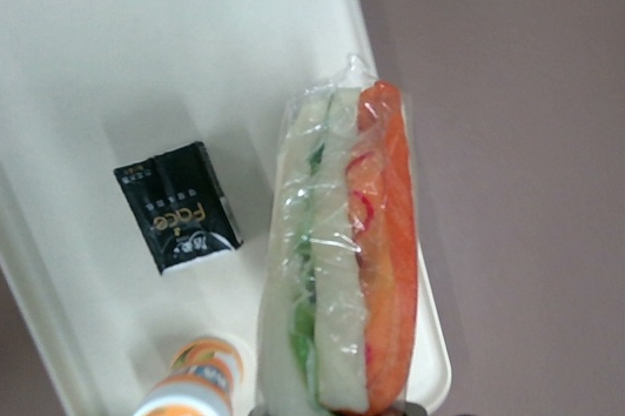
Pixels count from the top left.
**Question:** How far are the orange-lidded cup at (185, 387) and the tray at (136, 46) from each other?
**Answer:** 0.213 m

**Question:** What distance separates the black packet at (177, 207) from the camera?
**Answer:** 0.277 m

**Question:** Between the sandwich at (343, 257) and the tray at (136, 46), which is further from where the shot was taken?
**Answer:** the tray

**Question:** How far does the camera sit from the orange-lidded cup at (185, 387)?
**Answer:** 0.254 m

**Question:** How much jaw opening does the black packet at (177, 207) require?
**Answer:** 0.055 m

